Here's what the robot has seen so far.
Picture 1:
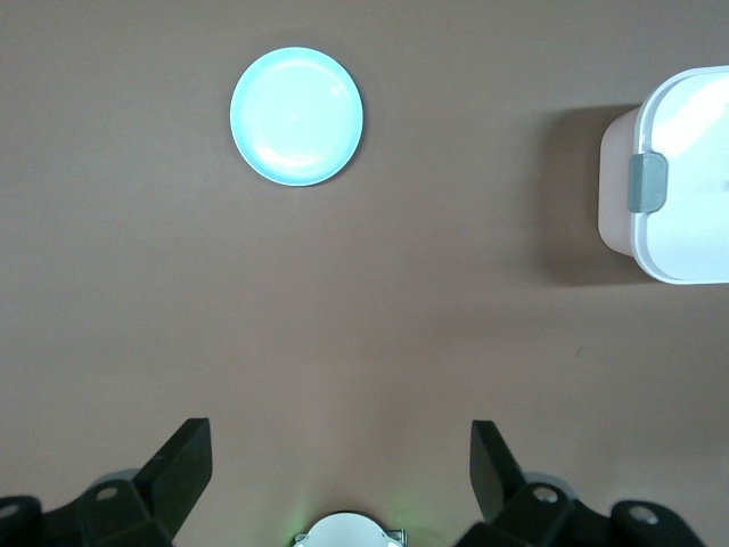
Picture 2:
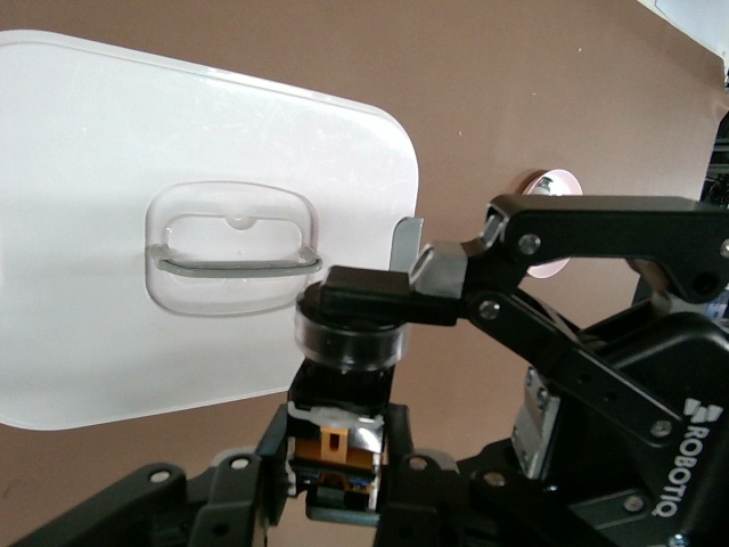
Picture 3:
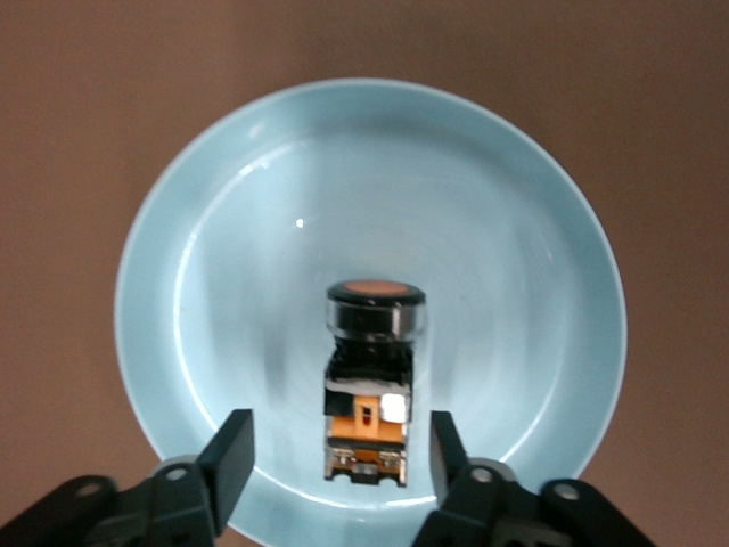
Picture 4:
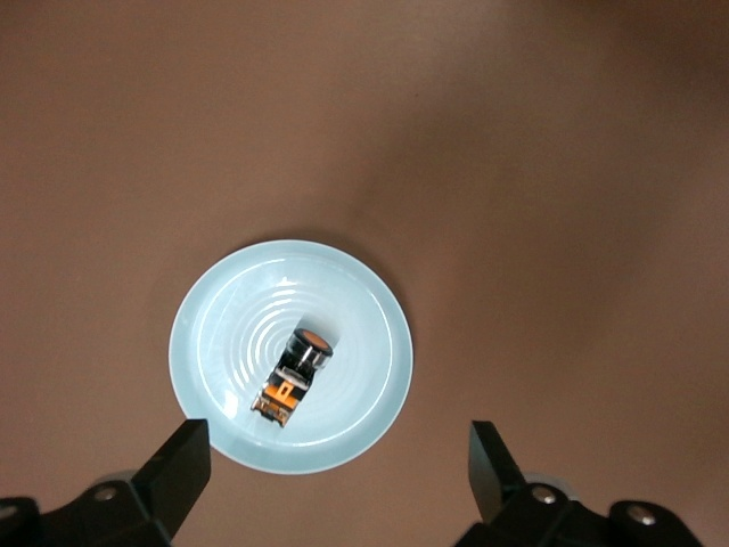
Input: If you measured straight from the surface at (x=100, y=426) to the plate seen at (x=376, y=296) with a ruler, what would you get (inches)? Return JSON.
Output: {"answer_in": 9.8}
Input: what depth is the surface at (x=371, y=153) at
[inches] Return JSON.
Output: {"answer_in": 13.3}
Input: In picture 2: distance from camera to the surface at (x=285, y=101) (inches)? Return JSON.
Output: {"answer_in": 12.7}
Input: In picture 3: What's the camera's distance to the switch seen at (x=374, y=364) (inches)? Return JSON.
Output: {"answer_in": 5.8}
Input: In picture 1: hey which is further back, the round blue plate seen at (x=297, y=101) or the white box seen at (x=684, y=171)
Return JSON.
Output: {"answer": "round blue plate"}
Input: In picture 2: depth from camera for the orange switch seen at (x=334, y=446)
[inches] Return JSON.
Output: {"answer_in": 5.2}
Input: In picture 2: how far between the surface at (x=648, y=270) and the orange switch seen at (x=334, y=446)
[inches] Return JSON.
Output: {"answer_in": 4.1}
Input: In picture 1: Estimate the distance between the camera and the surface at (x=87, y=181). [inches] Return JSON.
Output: {"answer_in": 25.5}
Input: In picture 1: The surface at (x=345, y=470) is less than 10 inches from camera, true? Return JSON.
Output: {"answer": false}
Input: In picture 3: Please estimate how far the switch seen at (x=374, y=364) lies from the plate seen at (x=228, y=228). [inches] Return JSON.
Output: {"answer_in": 3.0}
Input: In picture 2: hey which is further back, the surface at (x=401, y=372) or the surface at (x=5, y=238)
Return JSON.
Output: {"answer": "surface at (x=401, y=372)"}
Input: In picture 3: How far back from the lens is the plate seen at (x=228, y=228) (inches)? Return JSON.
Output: {"answer_in": 6.7}
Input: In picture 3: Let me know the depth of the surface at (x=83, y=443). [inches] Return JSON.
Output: {"answer_in": 8.1}
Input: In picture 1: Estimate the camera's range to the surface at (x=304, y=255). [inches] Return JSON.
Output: {"answer_in": 26.1}
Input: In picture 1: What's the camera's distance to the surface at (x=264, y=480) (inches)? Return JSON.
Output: {"answer_in": 28.7}
